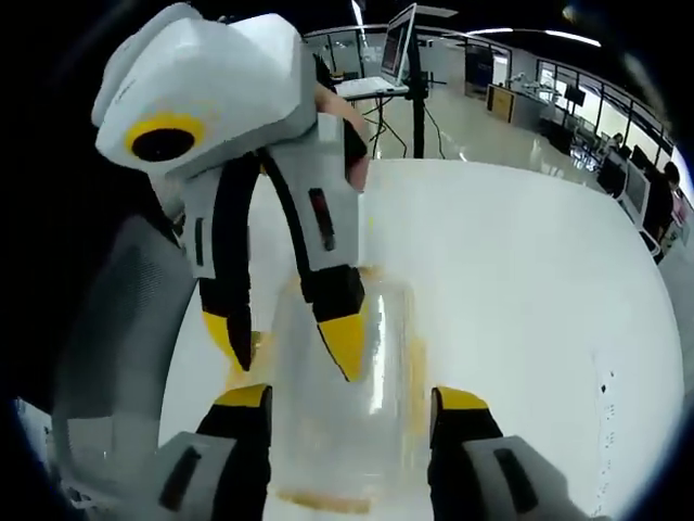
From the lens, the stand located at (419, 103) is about 20.7 in away.
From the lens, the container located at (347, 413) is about 7.3 in away.
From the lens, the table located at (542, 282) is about 9.0 in away.
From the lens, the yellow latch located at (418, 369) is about 7.9 in away.
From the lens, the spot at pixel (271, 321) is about 10.0 in away.
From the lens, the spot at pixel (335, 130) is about 3.1 in away.
